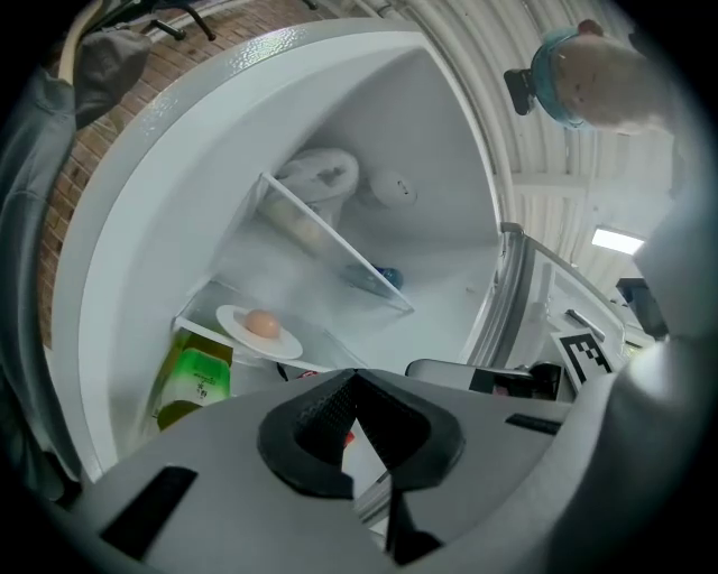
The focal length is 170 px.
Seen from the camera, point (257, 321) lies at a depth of 0.243 m.
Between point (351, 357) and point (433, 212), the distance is 0.432 m.
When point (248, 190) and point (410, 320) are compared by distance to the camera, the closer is point (248, 190).
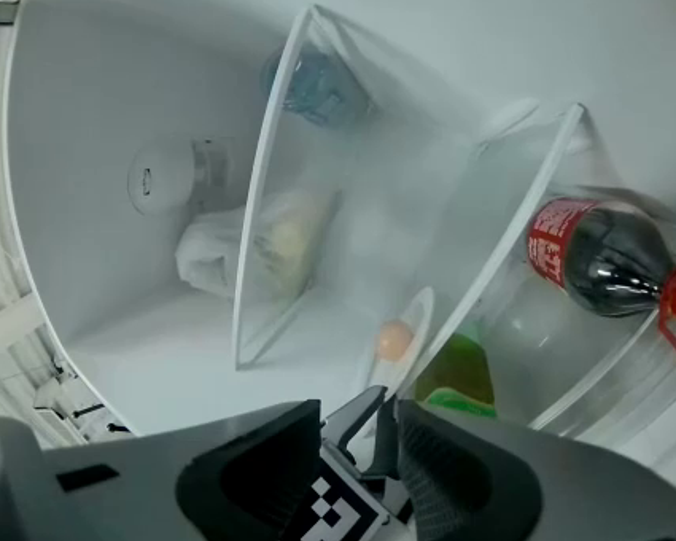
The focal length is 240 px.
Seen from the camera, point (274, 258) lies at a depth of 0.421 m.
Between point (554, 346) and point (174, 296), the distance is 0.661 m.
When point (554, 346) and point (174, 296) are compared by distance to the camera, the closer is point (554, 346).
